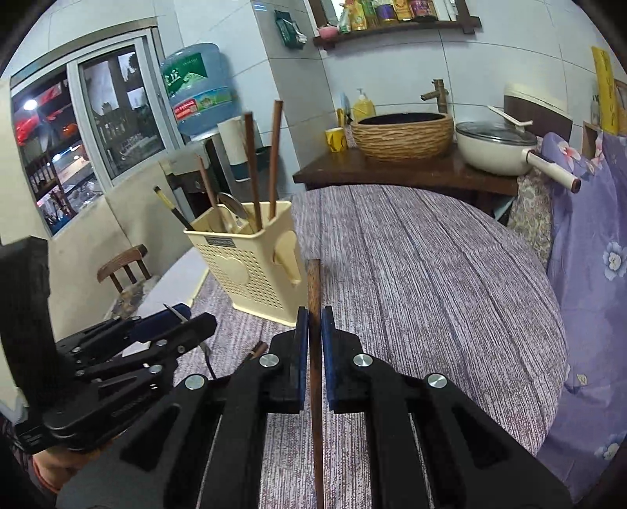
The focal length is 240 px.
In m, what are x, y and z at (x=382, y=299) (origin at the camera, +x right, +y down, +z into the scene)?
(0.093, 0.064, 0.318)

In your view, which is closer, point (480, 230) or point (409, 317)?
point (409, 317)

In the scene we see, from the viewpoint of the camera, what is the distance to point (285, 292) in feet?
0.932

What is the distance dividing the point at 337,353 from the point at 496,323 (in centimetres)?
27.1

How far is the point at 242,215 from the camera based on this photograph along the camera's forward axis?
0.299 m

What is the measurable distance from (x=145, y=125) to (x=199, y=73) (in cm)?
41.1

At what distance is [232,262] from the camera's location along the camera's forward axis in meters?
0.274

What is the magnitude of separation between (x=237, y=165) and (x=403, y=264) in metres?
0.681

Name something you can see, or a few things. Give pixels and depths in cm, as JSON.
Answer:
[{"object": "single brown chopstick", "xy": [314, 298], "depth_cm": 13.2}, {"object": "holder", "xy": [251, 266], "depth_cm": 26.4}]

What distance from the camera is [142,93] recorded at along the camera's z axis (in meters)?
0.732

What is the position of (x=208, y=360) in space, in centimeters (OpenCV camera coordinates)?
(-14.7, 15.0, 28.8)

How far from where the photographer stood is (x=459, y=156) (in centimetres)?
69.3

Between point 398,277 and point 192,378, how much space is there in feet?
1.056

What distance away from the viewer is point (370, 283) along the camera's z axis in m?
0.347

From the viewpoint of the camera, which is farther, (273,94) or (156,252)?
(156,252)

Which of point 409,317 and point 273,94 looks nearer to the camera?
point 409,317

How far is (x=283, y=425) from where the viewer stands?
0.682 ft

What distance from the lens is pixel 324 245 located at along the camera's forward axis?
454 mm
